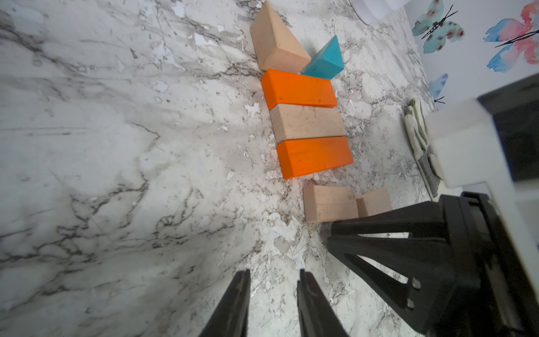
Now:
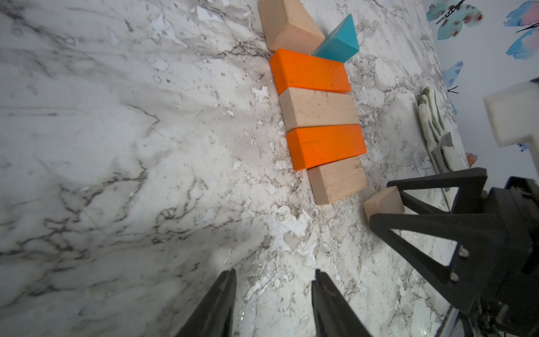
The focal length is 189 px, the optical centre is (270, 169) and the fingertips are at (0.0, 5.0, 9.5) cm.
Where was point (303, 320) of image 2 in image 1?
[293, 320]
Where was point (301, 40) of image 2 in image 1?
[289, 61]
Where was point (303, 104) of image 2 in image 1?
[292, 119]
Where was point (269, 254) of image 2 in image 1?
[261, 258]
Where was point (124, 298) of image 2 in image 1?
[127, 297]
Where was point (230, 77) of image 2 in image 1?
[225, 95]
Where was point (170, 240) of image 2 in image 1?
[168, 244]
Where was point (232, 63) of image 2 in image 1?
[226, 83]
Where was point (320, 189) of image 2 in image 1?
[309, 197]
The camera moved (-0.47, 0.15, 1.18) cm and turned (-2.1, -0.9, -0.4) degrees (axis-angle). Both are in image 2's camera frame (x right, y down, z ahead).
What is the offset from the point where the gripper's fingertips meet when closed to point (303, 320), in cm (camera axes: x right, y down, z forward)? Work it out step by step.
Same point in image 1: (293, 320)
Lens distortion: small
Corrected for the turn = (293, 320) rotated by (2.1, 0.9, 0.4) degrees = (294, 309)
Shift in y = 309 - 320 = -11 px
Pixels from centre = 309 - 169 = 140 px
Depth = (focal length * move down - pixels from centre * move ahead) / shift = (189 * 0.15 - 140 * 1.18) / (-11) = (28.35 - 165.2) / (-11) = -136.85 / (-11) = 12.4 cm
Right of the camera ~ 2.2 cm
Down from the camera ~ 9.2 cm
From the fingertips = (right, down, depth) - fingertips = (2.2, 9.2, 12.4) - (0.0, 5.0, 9.5) = (2.2, 4.2, 2.9) cm
Between the fingers? no
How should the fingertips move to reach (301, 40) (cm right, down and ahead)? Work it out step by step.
Same point in image 1: (289, 61)
Lens distortion: small, but non-square pixels can throw off triangulation
Depth ~ 15.2 cm
Right of the camera ~ 2.4 cm
Down from the camera ~ -9.8 cm
From the fingertips = (right, down, depth) - fingertips = (2.4, -9.8, 15.2) - (0.0, 5.0, 9.5) = (2.4, -14.8, 5.7) cm
Between the fingers? no
